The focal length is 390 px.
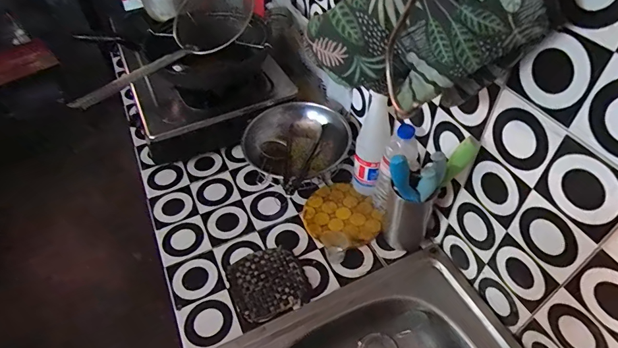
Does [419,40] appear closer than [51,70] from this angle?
Yes

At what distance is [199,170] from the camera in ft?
3.139

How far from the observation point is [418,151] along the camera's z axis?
726 mm

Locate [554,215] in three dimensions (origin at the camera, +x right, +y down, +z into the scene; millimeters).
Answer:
(322, 55, 514)

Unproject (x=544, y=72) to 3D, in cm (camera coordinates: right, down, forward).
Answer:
(27.4, -11.8, 45.5)

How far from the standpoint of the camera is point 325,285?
0.746 meters

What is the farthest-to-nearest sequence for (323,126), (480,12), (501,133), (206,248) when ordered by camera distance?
1. (323,126)
2. (206,248)
3. (501,133)
4. (480,12)

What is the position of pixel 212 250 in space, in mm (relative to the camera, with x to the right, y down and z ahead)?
(-199, 157, 807)

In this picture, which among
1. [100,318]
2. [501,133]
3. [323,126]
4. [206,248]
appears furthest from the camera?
[100,318]

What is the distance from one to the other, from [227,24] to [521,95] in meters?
0.816

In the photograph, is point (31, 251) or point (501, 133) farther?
point (31, 251)

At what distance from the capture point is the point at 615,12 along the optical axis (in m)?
0.367

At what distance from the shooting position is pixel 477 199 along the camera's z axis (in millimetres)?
622

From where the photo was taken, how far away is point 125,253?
1.685 meters

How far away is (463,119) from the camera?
0.587 m

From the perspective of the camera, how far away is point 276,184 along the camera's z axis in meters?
0.903

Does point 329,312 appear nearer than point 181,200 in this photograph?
Yes

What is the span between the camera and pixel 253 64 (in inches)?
36.34

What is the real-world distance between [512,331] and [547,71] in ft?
1.439

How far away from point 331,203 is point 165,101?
492mm

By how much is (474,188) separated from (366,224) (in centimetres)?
27.1

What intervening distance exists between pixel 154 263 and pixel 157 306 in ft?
0.582

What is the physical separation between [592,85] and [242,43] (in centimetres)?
67.7
